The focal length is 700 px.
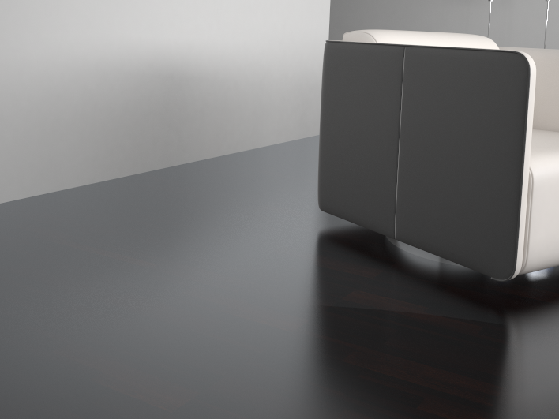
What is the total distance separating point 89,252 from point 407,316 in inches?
38.7

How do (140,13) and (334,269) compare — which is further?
(140,13)

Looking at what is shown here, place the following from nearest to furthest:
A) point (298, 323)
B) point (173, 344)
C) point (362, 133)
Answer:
point (173, 344) → point (298, 323) → point (362, 133)

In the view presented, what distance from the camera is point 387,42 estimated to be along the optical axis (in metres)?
2.27

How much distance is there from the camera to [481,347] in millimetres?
1599

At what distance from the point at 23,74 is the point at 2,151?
0.30 meters

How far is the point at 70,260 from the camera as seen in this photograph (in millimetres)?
2092

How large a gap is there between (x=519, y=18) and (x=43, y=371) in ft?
15.6

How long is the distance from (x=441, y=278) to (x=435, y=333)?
379 mm

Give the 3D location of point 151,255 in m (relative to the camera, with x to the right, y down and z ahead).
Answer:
(-0.38, 0.13, 2.15)

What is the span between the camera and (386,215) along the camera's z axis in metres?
2.22

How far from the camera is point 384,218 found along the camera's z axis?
2229 millimetres

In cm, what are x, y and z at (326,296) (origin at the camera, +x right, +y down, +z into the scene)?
(12, 22, 187)

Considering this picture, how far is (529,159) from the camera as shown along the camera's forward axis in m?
1.77

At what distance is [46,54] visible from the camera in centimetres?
271

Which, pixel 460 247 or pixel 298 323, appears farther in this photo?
pixel 460 247

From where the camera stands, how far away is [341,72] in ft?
7.60

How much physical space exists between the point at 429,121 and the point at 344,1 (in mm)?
4264

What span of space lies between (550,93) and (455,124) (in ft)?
2.41

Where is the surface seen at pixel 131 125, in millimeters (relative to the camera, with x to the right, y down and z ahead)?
(-674, -381, 3177)

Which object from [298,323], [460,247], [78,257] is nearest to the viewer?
[298,323]

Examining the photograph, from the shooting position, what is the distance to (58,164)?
2876 mm

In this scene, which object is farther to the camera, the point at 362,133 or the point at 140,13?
the point at 140,13
